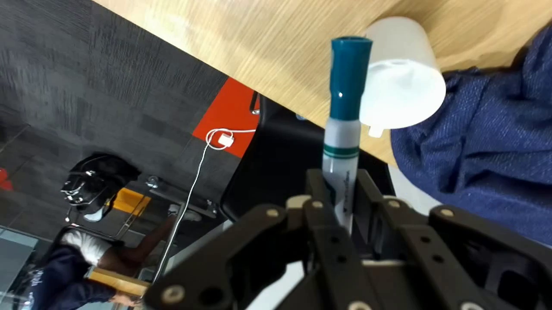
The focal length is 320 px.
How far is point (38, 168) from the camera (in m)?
2.603
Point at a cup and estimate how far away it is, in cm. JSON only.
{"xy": [403, 86], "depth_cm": 30.4}
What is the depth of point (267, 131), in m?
0.932
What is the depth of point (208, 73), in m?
1.453
